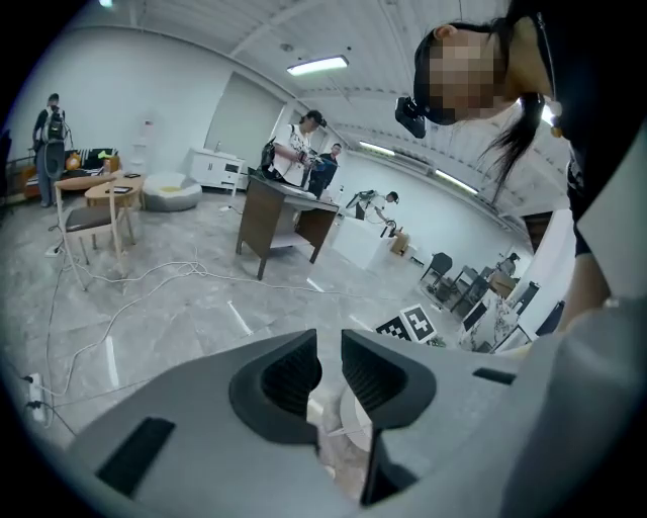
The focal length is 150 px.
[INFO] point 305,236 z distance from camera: 176.7 cm.
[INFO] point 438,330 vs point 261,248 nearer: Point 261,248.
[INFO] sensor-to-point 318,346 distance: 88.8 cm.
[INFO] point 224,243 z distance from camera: 138.5 cm.
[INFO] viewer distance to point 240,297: 95.2 cm.
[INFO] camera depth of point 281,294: 115.4 cm.
